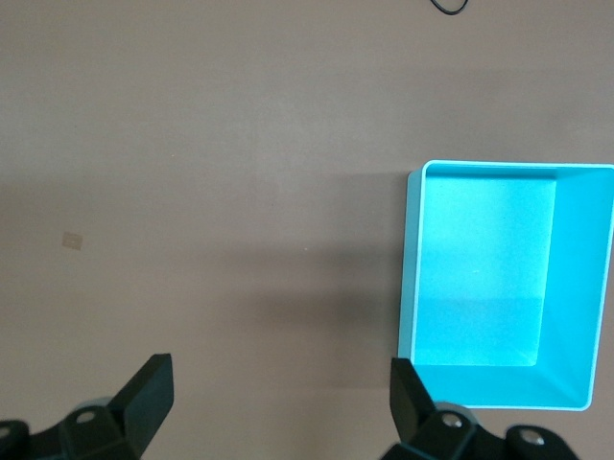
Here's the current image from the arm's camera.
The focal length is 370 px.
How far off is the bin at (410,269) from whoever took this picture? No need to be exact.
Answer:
Somewhere near 50 centimetres.
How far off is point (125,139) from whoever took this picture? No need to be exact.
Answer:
Somewhere near 54 centimetres.
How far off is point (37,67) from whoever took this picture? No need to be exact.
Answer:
Somewhere near 53 centimetres.
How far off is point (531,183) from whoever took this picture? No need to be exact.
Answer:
Somewhere near 55 centimetres.
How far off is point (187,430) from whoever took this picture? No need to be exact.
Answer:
Somewhere near 60 centimetres.
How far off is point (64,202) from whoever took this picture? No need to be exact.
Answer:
Somewhere near 55 centimetres.
